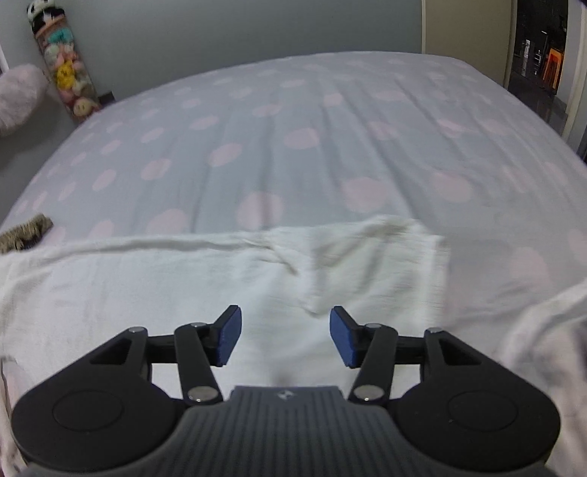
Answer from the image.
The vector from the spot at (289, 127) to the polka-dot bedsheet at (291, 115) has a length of 5.0 centimeters.
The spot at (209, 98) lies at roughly 69.6 centimeters from the camera.
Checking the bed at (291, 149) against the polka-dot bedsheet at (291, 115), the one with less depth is the bed.
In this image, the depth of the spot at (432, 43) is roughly 116.3 centimeters.
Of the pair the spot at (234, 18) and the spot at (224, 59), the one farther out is the spot at (224, 59).
